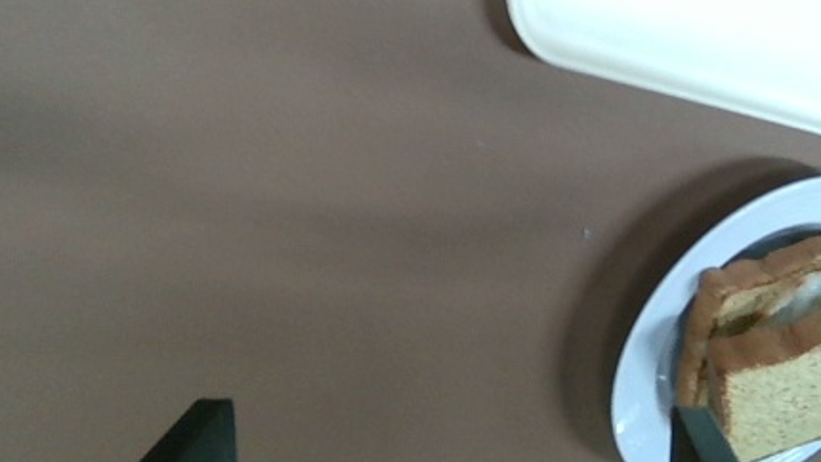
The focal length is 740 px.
[request] Give the fingertip-relative position of the plate at <820, 205>, gripper frame. Roughly is fine.
[reply] Move 0.18 m to the right, 0.02 m up and 0.23 m forward.
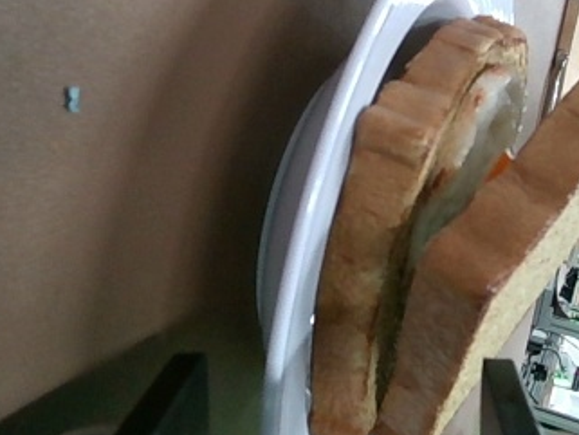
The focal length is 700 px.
[request] Give the fingertip-relative position of the slice at <484, 268>, gripper frame. Roughly is fine.
[reply] Move 0.03 m to the right, 0.03 m up and 0.00 m forward.
